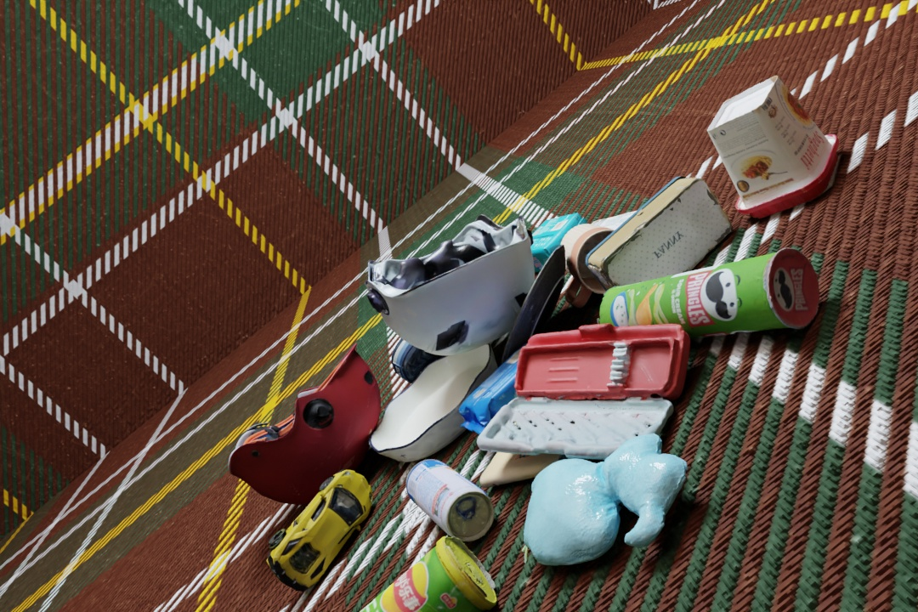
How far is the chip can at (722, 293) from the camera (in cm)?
77.0
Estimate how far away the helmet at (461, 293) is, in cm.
103.3
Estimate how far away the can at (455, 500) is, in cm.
80.2
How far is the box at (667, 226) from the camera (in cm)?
93.7
